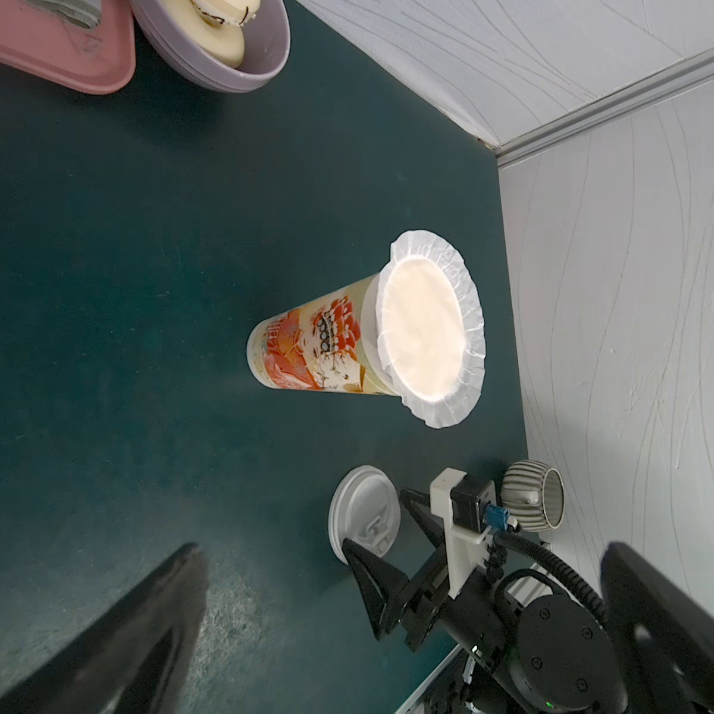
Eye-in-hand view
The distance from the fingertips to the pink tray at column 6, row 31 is 0.353m.
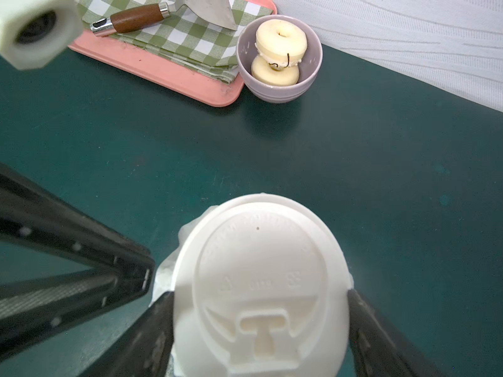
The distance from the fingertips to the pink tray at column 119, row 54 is 0.427m.
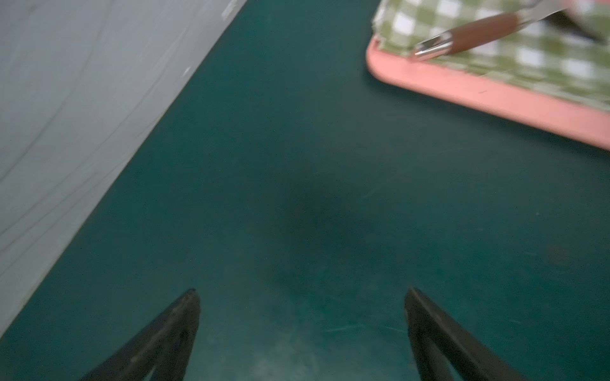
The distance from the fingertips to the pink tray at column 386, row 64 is 0.265m.
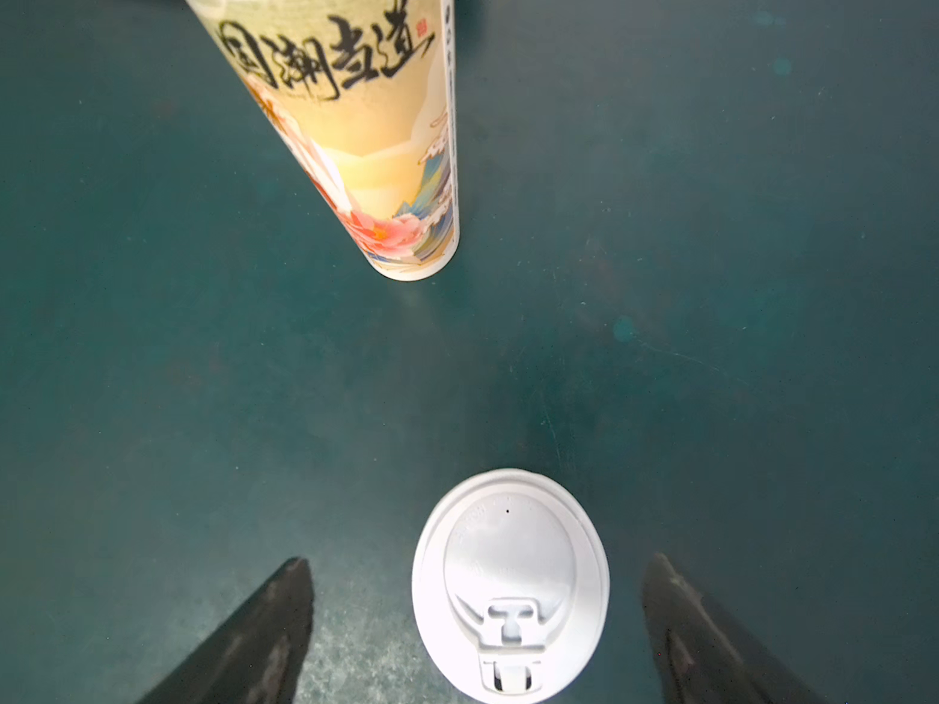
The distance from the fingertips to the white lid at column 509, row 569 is 0.105m.
